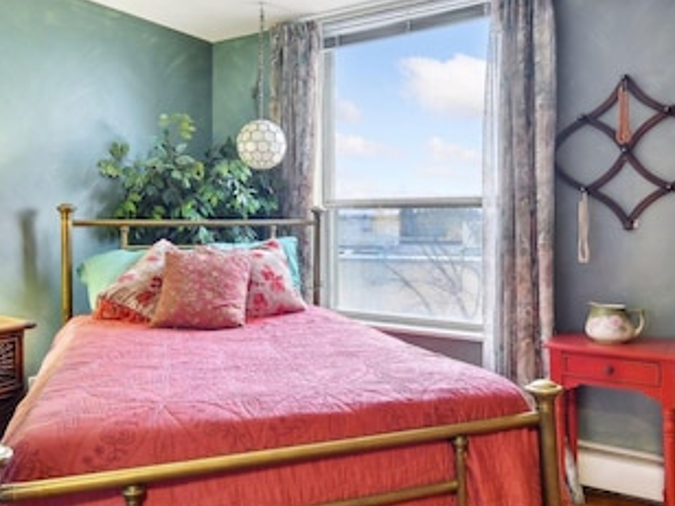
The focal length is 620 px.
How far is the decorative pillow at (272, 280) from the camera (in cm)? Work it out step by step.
Endpoints: (276, 240), (276, 316)
Real size ~ 36.9 cm
Apparent size = 316 - 240 = 76 px
Distance from the camera = focal length * real size / apparent size = 620 * 36.9 / 76 = 301.0 cm
